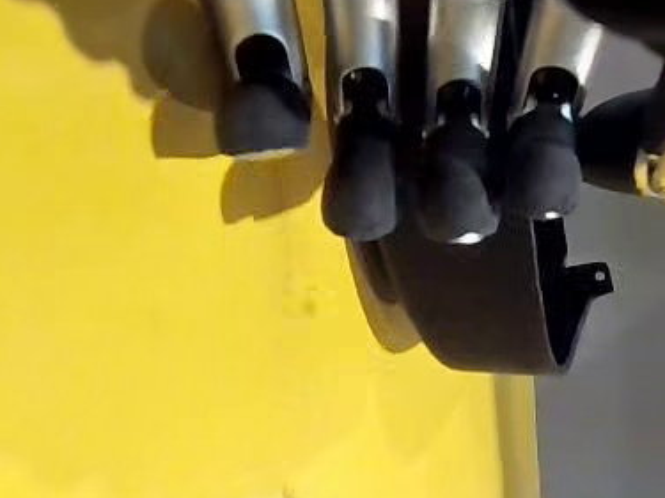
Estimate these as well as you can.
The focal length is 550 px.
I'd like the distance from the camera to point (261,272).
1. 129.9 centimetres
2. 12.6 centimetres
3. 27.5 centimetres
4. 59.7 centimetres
2.

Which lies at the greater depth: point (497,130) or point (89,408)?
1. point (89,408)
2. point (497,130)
2.

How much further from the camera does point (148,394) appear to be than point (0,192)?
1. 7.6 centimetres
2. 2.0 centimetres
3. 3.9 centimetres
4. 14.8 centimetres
2.

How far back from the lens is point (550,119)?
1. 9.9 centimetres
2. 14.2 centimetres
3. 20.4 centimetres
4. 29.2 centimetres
1.

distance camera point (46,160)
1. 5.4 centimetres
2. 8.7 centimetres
2.

